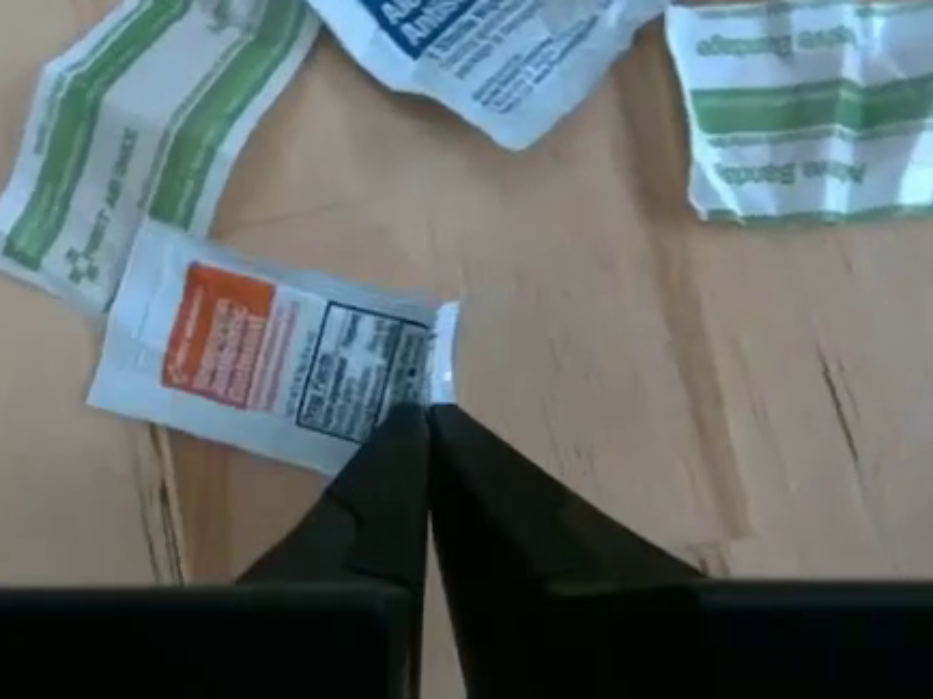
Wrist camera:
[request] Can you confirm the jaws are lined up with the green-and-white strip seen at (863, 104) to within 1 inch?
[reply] nope
